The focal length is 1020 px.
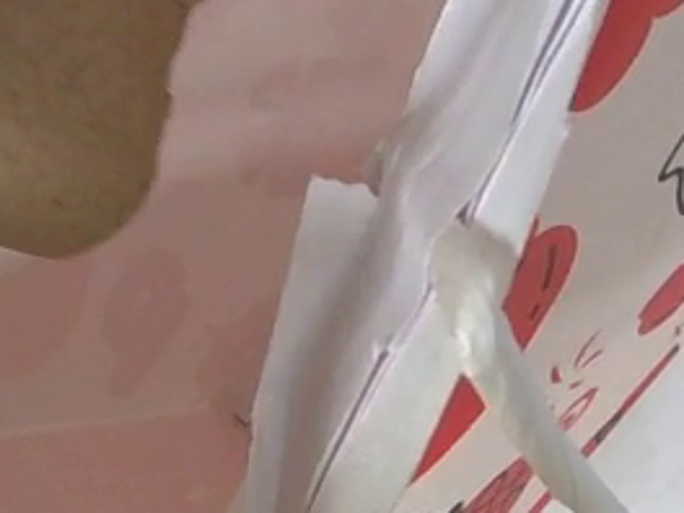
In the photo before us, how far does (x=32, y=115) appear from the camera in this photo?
8.2 centimetres

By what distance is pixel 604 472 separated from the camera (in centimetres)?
33.5

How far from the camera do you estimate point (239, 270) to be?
36.1 centimetres

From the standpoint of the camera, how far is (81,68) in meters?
0.084

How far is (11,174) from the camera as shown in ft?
0.276

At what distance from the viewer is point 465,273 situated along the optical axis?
8.9 centimetres

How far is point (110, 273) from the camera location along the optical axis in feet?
1.146

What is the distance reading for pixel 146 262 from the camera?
354 mm

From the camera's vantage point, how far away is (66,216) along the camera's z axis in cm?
9.3
